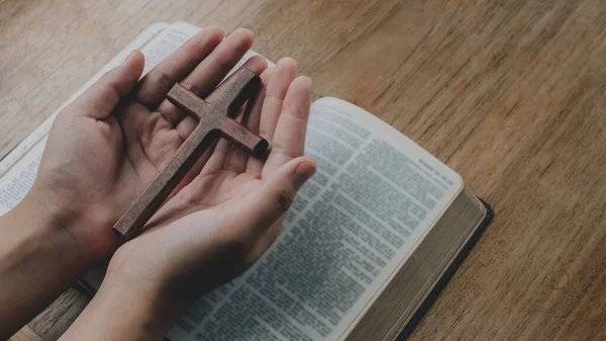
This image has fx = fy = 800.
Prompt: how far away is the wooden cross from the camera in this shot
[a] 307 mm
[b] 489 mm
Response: [b]

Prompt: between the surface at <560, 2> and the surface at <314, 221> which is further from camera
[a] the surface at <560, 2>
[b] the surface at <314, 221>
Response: [a]

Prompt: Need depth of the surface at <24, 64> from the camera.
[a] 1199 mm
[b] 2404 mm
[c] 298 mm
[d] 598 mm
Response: [d]

